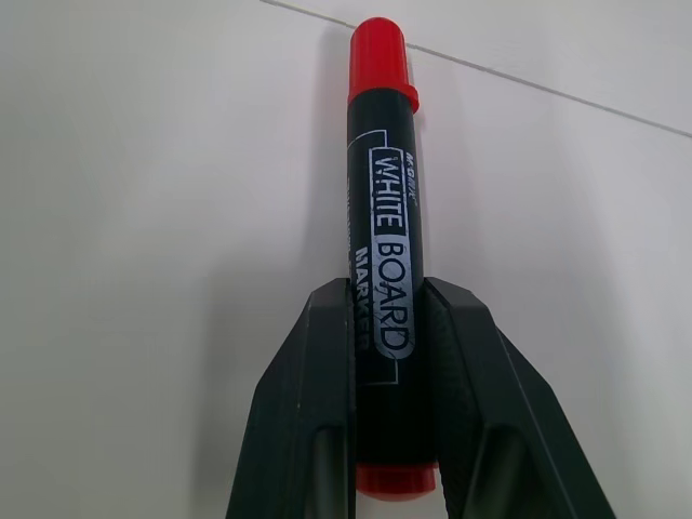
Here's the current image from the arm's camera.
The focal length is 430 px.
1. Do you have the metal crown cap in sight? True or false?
false
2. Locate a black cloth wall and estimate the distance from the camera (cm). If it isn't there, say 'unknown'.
unknown
3. For this image, determine the depth of the point at (366, 156).
9.8 centimeters
4. Checking: how far is the red marker from my camera right now? If it isn't there, say 'unknown'.
9.8 centimeters
